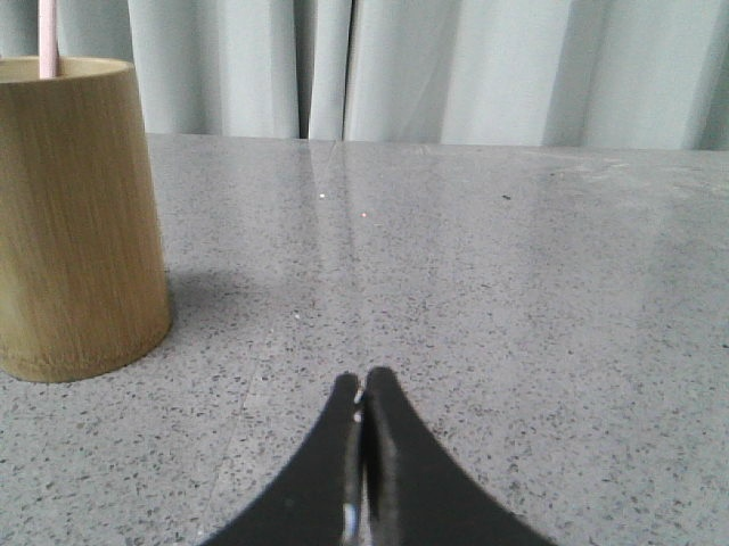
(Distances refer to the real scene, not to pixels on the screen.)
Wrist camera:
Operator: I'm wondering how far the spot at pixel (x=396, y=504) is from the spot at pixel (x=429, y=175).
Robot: Around 19.4 in.
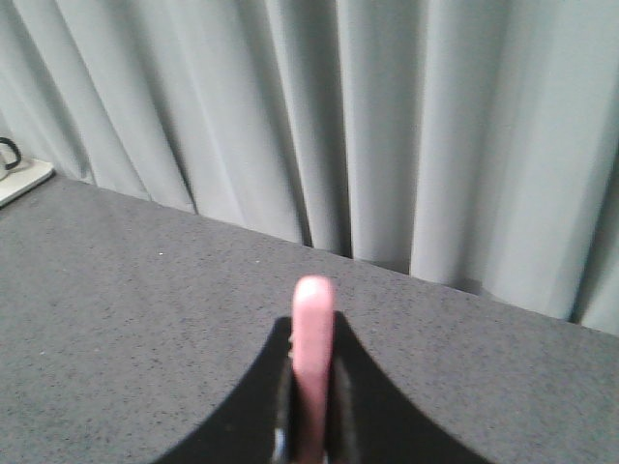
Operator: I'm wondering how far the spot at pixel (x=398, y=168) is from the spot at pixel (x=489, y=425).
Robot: Around 11.3 in.
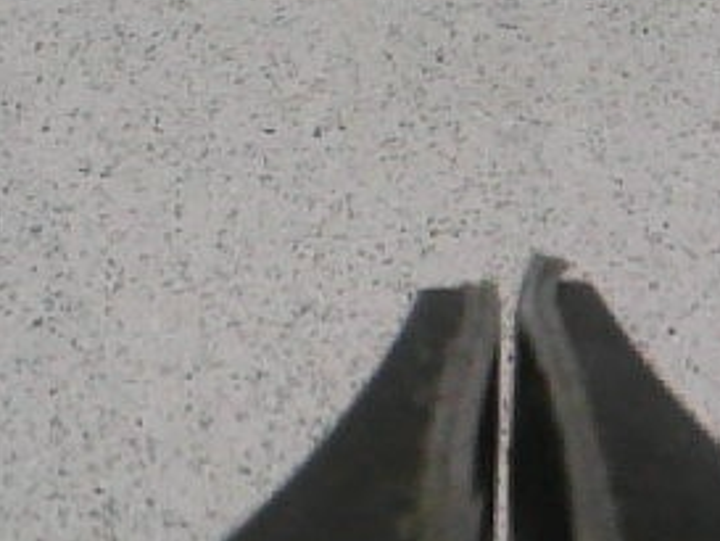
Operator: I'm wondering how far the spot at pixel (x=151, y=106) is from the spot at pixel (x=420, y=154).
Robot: Around 3.2 in.
